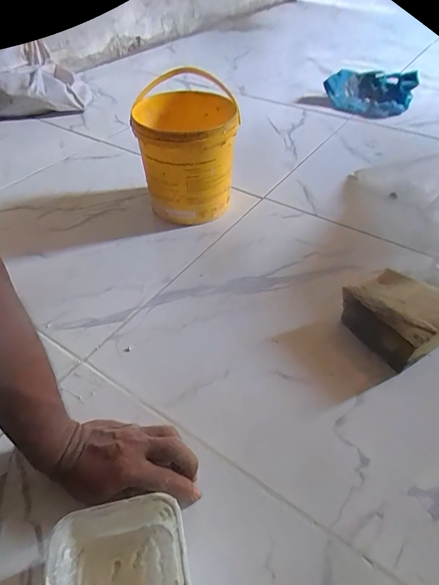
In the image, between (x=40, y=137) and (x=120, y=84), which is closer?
(x=40, y=137)

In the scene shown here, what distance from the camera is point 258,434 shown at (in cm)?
44.9

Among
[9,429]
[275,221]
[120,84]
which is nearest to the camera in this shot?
[9,429]

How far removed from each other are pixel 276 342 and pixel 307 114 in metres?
0.783

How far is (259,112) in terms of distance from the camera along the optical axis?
1094mm

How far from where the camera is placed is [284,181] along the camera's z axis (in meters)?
0.838

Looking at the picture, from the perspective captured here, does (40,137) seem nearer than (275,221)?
No

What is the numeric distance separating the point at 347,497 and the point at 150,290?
0.404 m

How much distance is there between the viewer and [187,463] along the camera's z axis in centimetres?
40.2

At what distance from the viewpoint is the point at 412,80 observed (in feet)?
3.255

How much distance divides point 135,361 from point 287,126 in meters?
0.795

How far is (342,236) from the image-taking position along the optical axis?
2.427 ft

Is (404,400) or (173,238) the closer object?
(404,400)

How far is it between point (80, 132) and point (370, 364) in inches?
38.98

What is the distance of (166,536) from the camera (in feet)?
1.235

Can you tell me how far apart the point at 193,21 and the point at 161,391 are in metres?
1.765

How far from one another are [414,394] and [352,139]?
2.246 feet

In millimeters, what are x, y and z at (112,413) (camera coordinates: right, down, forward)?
(-136, 153, 474)

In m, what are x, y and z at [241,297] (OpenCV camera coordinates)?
(0.036, 0.008, 0.610)

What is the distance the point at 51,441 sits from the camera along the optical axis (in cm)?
35.5

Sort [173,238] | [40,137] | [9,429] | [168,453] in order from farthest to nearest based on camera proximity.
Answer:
[40,137]
[173,238]
[168,453]
[9,429]

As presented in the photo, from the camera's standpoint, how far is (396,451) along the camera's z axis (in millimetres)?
446

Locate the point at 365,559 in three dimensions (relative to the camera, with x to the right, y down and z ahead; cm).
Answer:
(14.2, 26.0, 36.4)
